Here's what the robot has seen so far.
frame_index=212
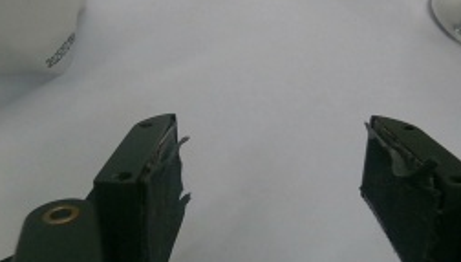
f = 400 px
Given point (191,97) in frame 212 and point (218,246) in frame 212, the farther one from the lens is point (191,97) in frame 212.
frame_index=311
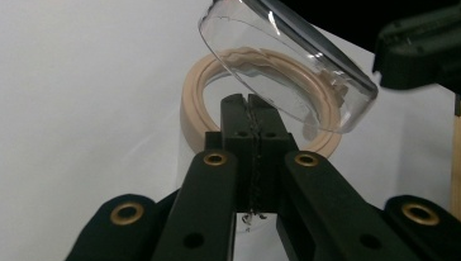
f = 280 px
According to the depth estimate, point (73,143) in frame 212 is 161 millimetres from the camera.
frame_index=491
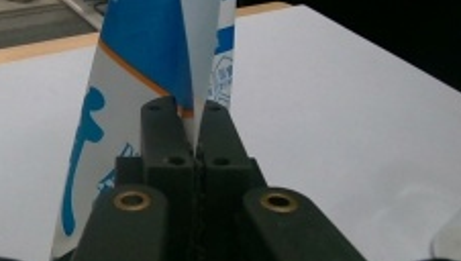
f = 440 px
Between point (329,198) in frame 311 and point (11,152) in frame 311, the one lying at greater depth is point (11,152) in frame 311.
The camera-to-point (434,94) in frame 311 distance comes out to 323 millimetres.
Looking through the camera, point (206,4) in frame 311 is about 353 millimetres away.
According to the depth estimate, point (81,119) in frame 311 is 217 millimetres from the camera.
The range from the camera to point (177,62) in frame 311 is 276 millimetres.
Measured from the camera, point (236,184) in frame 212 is 161 millimetres away.
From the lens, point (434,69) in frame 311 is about 119 millimetres away.
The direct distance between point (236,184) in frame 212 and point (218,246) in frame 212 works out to 28 millimetres.
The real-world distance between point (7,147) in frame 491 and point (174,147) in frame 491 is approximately 223 millimetres.
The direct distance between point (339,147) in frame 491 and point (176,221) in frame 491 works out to 325 millimetres.
